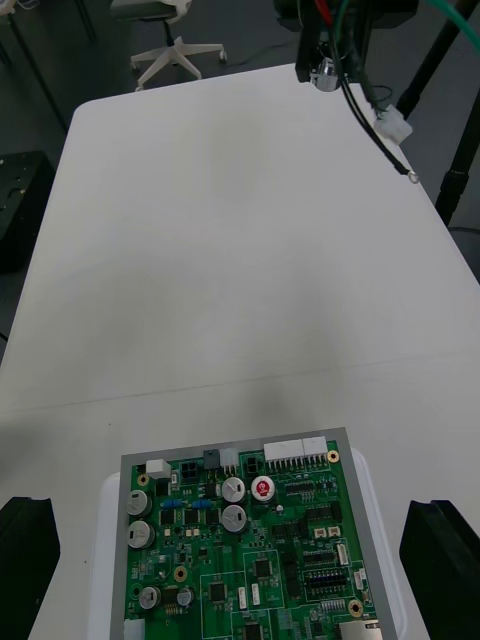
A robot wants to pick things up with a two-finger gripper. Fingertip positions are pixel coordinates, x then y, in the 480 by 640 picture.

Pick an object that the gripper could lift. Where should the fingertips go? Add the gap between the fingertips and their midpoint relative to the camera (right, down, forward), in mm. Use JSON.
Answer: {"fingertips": [[113, 539], [173, 531]], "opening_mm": 47, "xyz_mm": [-70, 166, 301]}

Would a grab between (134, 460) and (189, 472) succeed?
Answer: Yes

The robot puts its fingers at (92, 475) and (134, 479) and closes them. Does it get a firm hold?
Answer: No

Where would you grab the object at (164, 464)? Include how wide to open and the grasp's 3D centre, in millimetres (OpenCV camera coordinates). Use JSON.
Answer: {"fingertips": [[160, 492], [161, 451]], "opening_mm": 33, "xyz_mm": [-61, 124, 324]}

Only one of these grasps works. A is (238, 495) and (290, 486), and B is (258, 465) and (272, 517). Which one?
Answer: B

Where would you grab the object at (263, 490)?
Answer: [[255, 465], [274, 518]]

